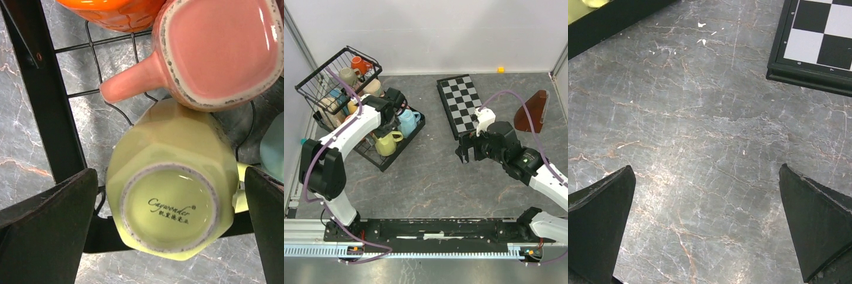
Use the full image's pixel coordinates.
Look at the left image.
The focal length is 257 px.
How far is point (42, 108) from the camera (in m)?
0.182
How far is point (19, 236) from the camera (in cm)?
7.5
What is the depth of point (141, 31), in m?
0.206
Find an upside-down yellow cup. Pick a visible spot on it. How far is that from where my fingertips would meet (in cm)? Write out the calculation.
Where the fingertips would meet: pixel (169, 174), depth ≈ 14.9 cm
Upside-down yellow cup: pixel (172, 195), depth ≈ 11.9 cm
Forward = object depth − fingertip depth = 11.9 − 14.9 = -3.0 cm
Right of the fingertips ≈ 0.2 cm
Down from the fingertips ≈ 0.6 cm
Total distance = √(forward² + right² + down²) = √((-3.0)² + 0.2² + 0.6²) = 3.1 cm
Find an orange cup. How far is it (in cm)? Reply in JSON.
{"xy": [113, 12], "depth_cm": 13.2}
